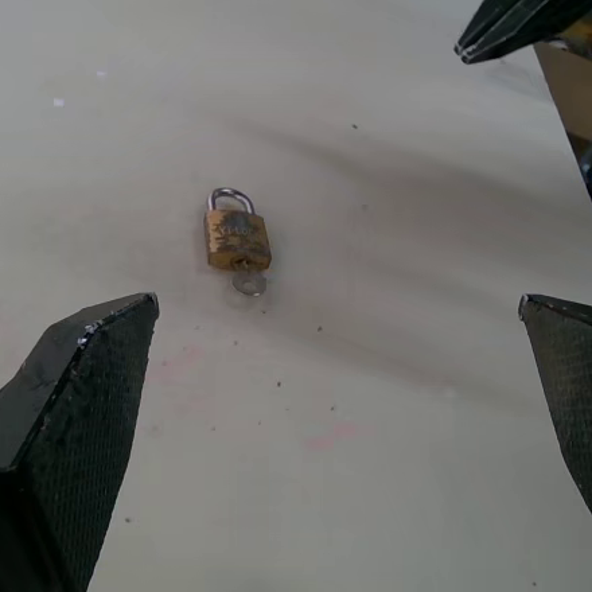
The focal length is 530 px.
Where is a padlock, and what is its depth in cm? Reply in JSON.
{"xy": [238, 242], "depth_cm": 19.2}
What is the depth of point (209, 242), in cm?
19.0
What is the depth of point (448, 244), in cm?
23.1
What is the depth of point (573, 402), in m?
0.085
